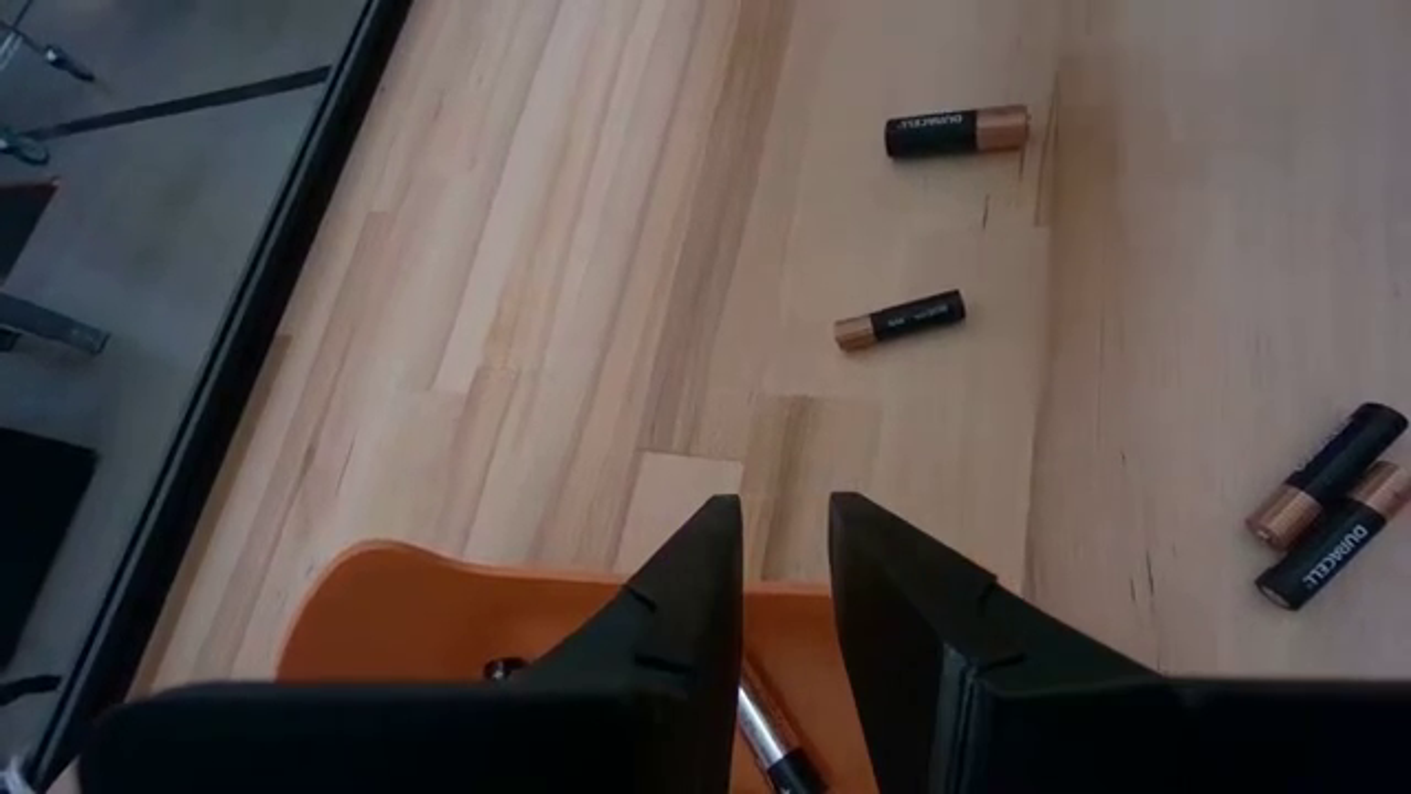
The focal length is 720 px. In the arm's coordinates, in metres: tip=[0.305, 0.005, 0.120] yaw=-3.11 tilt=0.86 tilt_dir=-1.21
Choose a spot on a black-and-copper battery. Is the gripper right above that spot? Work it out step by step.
Black-and-copper battery: at (1350, 526)
Spot straight below the gripper: (892, 636)
Gap right in the image ≈ 0.115 m
Gap up in the image ≈ 0.017 m
Image right, in the arm's axes = (cos(yaw), sin(yaw)) = (cos(-3.11), sin(-3.11)) = (-1.000, -0.032)
Image up, in the arm's axes = (-sin(yaw), cos(yaw)) = (0.032, -1.000)
Move = gap right × image right + gap up × image up = 0.115 × (-1.000, -0.032) + 0.017 × (0.032, -1.000) = (-0.114, -0.021) m
New position = tip + move = (0.305, 0.005) + (-0.114, -0.021) = (0.191, -0.016) m
Distance to move = √((-0.114)² + (-0.021)²) = 0.116 m
Lined up (within 0.02 m)? 0.116 ≥ 0.02, so no
